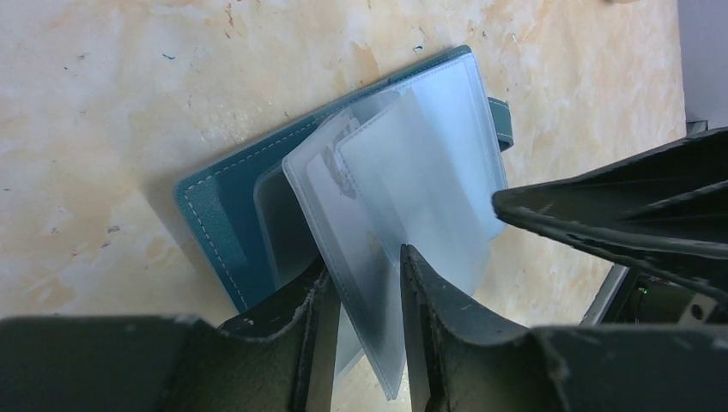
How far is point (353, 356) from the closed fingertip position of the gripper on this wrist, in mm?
54

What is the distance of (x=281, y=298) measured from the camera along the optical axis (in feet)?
0.299

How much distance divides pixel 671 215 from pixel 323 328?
10.5cm

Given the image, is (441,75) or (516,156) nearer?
(441,75)

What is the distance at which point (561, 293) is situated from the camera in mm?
295

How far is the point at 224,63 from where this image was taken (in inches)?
4.93

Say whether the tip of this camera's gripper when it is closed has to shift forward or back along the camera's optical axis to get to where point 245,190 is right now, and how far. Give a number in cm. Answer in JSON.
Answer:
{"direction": "back", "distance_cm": 2.1}

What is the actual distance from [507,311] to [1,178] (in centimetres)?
25.5

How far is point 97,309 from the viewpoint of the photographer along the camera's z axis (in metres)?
0.110

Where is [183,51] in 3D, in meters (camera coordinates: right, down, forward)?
(-0.060, -0.049, 0.117)

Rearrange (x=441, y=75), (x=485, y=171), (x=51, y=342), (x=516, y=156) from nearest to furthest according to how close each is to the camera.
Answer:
1. (x=51, y=342)
2. (x=441, y=75)
3. (x=485, y=171)
4. (x=516, y=156)

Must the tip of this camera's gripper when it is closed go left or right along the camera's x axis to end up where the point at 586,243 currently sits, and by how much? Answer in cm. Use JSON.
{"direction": "right", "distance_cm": 6.4}

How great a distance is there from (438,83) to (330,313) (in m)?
0.116

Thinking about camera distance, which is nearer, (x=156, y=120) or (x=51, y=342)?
(x=51, y=342)

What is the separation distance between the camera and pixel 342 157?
134 millimetres

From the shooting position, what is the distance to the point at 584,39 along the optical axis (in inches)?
11.01

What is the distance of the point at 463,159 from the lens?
7.29 inches

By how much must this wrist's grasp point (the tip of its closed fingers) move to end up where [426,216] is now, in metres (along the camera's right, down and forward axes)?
(0.026, -0.014, 0.022)

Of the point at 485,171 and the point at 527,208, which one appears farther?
the point at 485,171

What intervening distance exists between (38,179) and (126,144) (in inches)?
0.91

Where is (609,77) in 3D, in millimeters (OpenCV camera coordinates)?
(205, -110, 313)

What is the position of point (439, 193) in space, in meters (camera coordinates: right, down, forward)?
(0.033, -0.006, 0.177)

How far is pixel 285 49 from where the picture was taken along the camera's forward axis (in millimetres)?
138

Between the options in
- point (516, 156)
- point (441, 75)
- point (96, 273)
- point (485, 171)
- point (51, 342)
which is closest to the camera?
point (51, 342)

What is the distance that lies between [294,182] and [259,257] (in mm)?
39

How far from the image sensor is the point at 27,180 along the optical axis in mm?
98

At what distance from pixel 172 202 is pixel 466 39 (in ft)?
0.544
